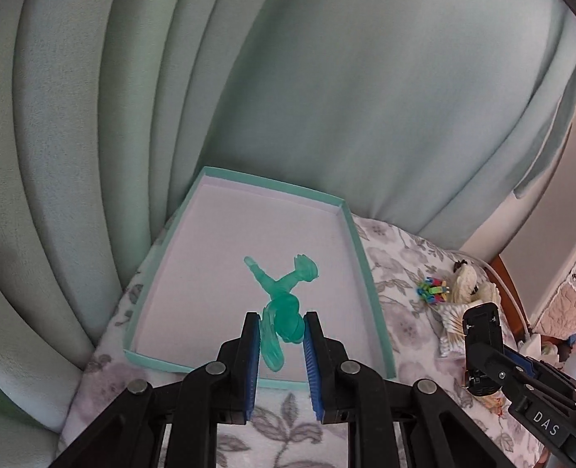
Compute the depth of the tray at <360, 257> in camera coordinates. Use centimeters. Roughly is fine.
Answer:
33
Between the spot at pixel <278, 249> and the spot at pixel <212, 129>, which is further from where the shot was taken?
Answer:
spot at pixel <212, 129>
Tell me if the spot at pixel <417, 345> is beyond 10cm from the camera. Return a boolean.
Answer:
True
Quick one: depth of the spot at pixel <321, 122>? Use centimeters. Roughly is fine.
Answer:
35
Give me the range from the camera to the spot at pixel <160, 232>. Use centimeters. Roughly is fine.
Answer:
29
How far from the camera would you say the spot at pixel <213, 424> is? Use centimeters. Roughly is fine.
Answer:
6
